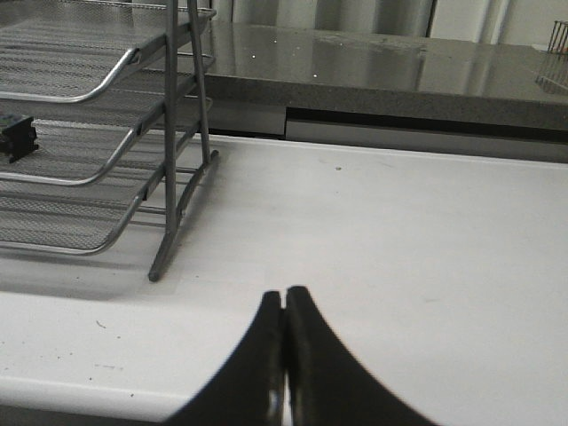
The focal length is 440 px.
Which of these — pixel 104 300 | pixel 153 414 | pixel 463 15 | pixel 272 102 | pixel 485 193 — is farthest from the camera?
pixel 463 15

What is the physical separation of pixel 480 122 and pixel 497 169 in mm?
72

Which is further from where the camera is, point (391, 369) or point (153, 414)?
point (391, 369)

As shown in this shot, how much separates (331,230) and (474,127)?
1.100 feet

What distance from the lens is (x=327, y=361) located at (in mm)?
77

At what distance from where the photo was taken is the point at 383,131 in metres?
0.674

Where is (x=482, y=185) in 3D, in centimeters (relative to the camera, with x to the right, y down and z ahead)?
(27.3, -2.4, 59.7)

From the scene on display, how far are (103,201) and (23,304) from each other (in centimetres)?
14.2

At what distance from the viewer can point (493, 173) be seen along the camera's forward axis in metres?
0.631

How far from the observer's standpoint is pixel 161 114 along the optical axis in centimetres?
38.4

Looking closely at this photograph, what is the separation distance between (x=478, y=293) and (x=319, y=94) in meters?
0.367

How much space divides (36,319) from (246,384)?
328 millimetres

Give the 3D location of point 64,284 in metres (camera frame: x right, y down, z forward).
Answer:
(-0.184, 0.069, 0.373)

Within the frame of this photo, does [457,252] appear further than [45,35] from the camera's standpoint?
No

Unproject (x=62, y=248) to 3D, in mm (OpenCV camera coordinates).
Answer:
(-170, 36, 343)

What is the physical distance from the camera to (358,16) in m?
1.198

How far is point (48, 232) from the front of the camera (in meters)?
0.425

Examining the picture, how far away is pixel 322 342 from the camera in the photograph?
84 millimetres

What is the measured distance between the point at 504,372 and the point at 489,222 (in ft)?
0.744

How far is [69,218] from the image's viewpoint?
0.445 meters

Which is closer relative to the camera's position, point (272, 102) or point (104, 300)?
point (104, 300)

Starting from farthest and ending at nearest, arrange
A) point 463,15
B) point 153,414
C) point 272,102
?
point 463,15 > point 272,102 > point 153,414

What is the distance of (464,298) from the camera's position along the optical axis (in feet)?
1.284
